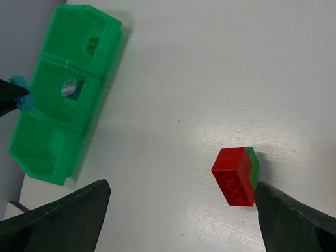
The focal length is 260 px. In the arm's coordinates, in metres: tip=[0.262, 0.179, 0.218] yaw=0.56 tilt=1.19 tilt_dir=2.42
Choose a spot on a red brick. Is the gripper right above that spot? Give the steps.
Red brick: at (234, 174)
Spot straight below the gripper: (284, 200)
Gap right in the image ≈ -0.035 m
Gap up in the image ≈ 0.025 m
Image right, in the arm's axes = (cos(yaw), sin(yaw)) = (cos(0.56), sin(0.56)) = (0.847, 0.531)
Image up, in the arm's axes = (-sin(yaw), cos(yaw)) = (-0.531, 0.847)
Move = gap right × image right + gap up × image up = -0.035 × (0.847, 0.531) + 0.025 × (-0.531, 0.847) = (-0.043, 0.003) m
Goal = tip + move = (0.262, 0.179) + (-0.043, 0.003) = (0.219, 0.182) m
Length of the move = √((-0.043)² + 0.003²) = 0.043 m
Lined up (within 0.02 m)? 0.043 ≥ 0.02, so no
